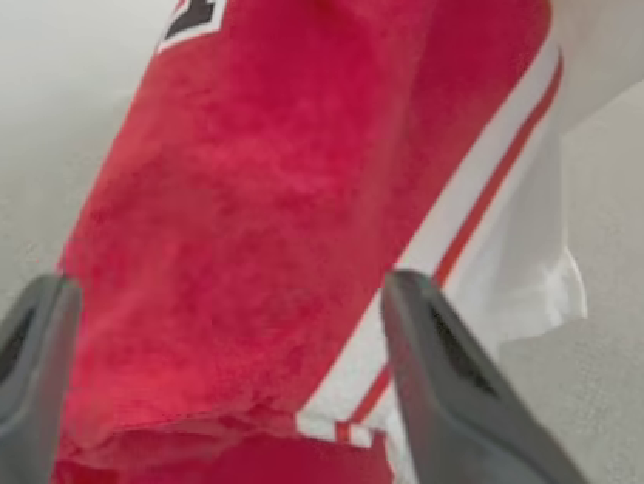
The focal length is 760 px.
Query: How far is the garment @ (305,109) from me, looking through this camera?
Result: Around 16.8 centimeters
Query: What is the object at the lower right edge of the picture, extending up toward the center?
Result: It is a grey finger of the gripper.
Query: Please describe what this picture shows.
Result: The picture shows a red piece of fabric, apparently a garment, with white and red stripes along one side and part of a dark marking outlined in white at the top, lying against a pale surface with two grey gripper fingers in the foreground.
